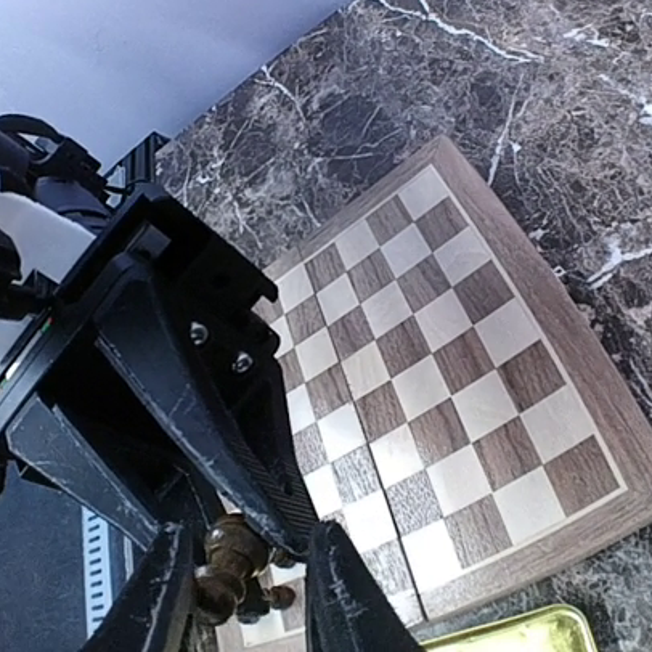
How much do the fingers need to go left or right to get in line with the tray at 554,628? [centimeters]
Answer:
15.6 centimeters right
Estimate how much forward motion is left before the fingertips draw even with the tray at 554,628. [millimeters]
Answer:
around 48 millimeters
